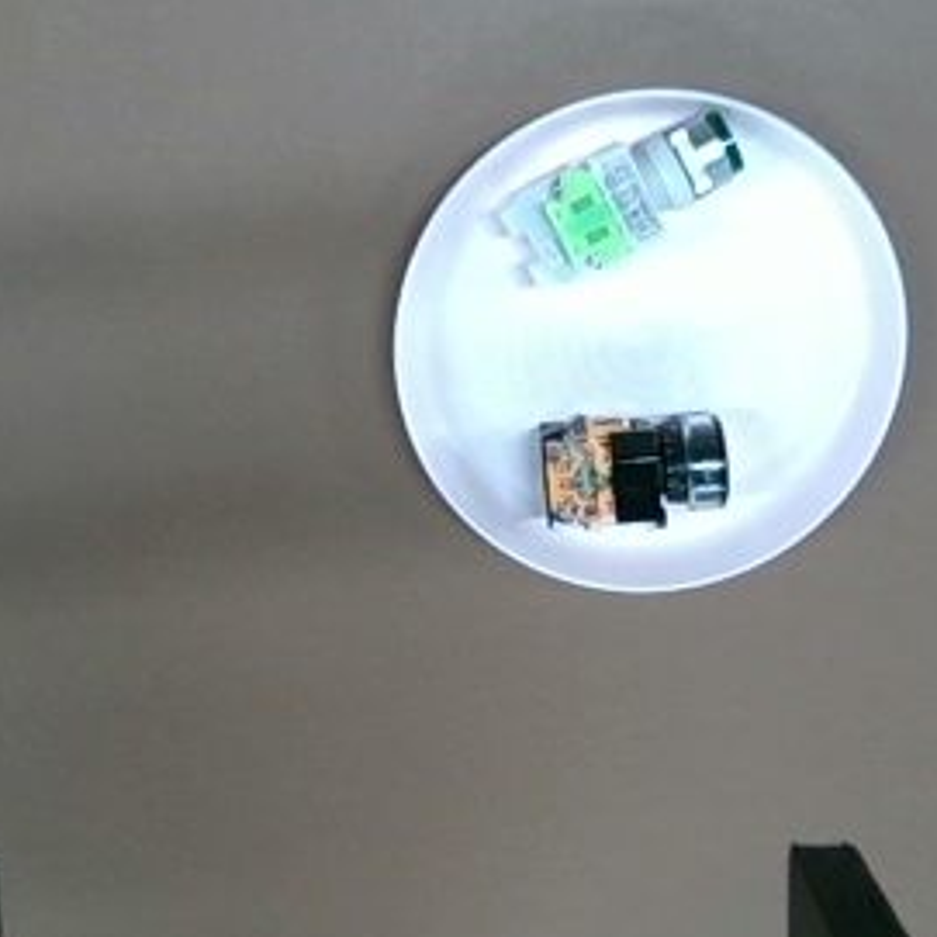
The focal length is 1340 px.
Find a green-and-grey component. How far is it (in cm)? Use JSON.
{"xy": [586, 216], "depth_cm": 45.3}
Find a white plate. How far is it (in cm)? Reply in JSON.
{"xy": [762, 312], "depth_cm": 49.2}
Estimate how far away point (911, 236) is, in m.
0.488
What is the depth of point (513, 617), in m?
0.522
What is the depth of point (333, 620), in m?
0.521
